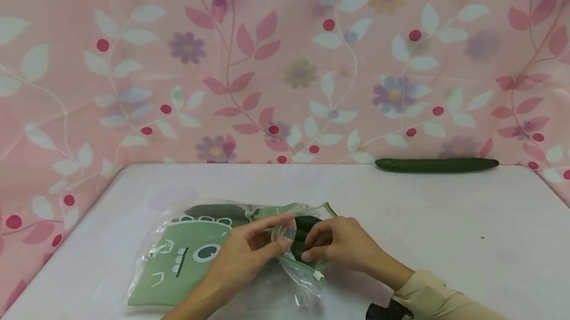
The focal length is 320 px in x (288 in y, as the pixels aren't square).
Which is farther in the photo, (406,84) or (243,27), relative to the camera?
(406,84)

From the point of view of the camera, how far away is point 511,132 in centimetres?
70.8

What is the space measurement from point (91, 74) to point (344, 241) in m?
0.540

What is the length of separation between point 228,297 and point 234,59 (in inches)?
17.69

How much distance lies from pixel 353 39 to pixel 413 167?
37.0 centimetres

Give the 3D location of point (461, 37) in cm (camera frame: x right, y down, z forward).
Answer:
(34.7, -26.6, 58.4)

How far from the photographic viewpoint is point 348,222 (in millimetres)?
491

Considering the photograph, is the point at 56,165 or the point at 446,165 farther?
the point at 446,165

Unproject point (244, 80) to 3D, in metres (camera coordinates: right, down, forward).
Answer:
(-0.083, -0.182, 0.659)

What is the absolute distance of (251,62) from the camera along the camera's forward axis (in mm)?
624

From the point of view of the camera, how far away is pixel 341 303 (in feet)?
1.638

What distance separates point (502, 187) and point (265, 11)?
0.641 meters

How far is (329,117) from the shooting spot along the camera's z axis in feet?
2.350

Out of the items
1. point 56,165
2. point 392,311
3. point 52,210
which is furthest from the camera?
point 52,210

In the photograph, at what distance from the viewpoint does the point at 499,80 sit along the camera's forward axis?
2.090 ft

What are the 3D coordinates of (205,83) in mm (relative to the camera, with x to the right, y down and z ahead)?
(-164, -178, 672)

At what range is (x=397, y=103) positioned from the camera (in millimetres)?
681

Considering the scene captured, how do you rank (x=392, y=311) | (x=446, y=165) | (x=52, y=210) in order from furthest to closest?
1. (x=446, y=165)
2. (x=52, y=210)
3. (x=392, y=311)

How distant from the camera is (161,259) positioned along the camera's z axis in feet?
1.775

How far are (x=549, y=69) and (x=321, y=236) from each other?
0.589 metres

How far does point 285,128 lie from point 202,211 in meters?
0.274

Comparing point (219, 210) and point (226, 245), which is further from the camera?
point (219, 210)

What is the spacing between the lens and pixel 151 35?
2.030 ft
